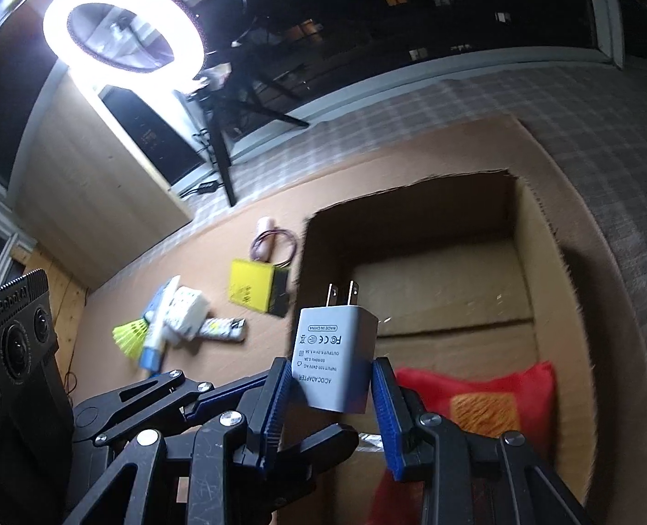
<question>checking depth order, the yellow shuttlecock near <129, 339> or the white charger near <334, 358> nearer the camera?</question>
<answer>the white charger</answer>
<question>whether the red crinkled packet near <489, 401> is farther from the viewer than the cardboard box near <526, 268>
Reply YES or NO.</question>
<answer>NO</answer>
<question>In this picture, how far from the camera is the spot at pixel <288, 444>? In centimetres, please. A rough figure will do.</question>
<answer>14 cm</answer>
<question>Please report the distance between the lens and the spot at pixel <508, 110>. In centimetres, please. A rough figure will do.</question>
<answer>28 cm</answer>
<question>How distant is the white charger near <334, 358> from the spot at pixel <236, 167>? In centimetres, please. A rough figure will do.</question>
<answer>49 cm</answer>
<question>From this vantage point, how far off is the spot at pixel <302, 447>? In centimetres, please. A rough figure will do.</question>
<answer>8 cm</answer>
